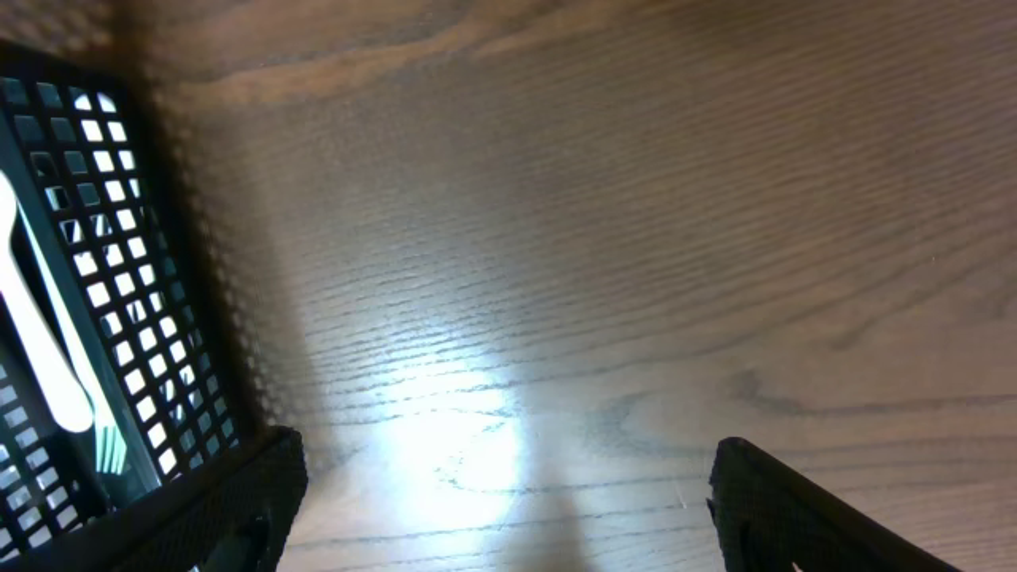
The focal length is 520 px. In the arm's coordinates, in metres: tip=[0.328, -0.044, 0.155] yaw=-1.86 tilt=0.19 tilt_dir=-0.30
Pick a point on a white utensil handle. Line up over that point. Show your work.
White utensil handle: pixel (58, 382)
Going straight down, the gripper lands at: (505, 273)
Error right in the image ≈ -0.231 m
Error up in the image ≈ -0.057 m
Image right, in the arm's axes = (cos(yaw), sin(yaw)) = (cos(-1.86), sin(-1.86)) = (-0.285, -0.958)
Image up, in the arm's axes = (-sin(yaw), cos(yaw)) = (0.958, -0.285)
Move = error right · image right + error up · image up = -0.231 · (-0.285, -0.958) + (-0.057) · (0.958, -0.285) = (0.011, 0.238) m
Goal = tip + move = (0.328, -0.044) + (0.011, 0.238) = (0.339, 0.194) m
Length of the move = √(0.011² + 0.238²) = 0.238 m
Lined up already (within 0.02 m)? 0.238 ≥ 0.02, so no
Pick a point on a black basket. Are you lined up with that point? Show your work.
Black basket: pixel (89, 177)
Going straight down, the gripper lands at: (505, 273)
Error right in the image ≈ -0.160 m
Error up in the image ≈ 0.048 m
Image right, in the arm's axes = (cos(yaw), sin(yaw)) = (cos(-1.86), sin(-1.86)) = (-0.285, -0.958)
Image up, in the arm's axes = (-sin(yaw), cos(yaw)) = (0.958, -0.285)
Move = error right · image right + error up · image up = -0.160 · (-0.285, -0.958) + 0.048 · (0.958, -0.285) = (0.092, 0.140) m
Goal = tip + move = (0.328, -0.044) + (0.092, 0.140) = (0.420, 0.096) m
Length of the move = √(0.092² + 0.140²) = 0.168 m
Lined up (within 0.02 m)? 0.168 ≥ 0.02, so no
